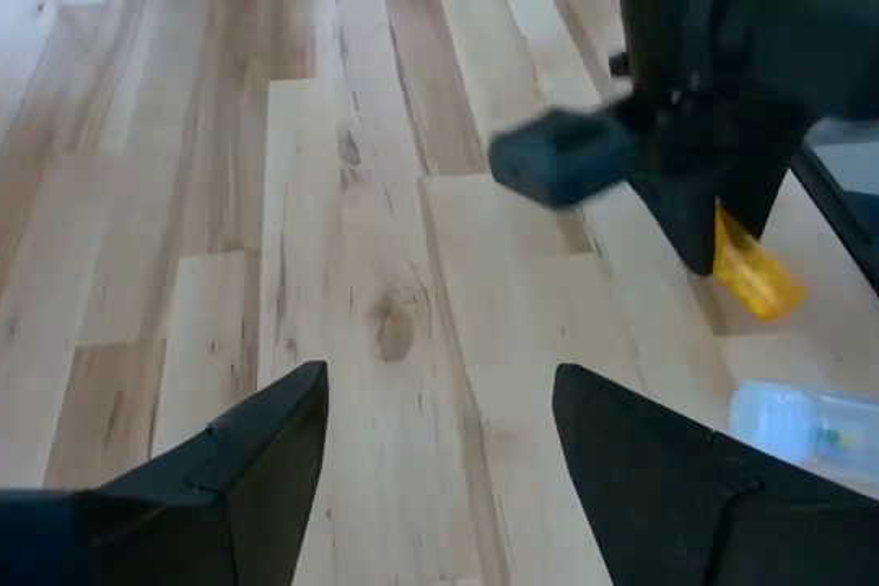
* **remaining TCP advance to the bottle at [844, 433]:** 8.8 cm
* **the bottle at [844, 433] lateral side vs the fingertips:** Right
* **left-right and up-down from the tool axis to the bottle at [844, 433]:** Right by 17.1 cm, down by 7.1 cm
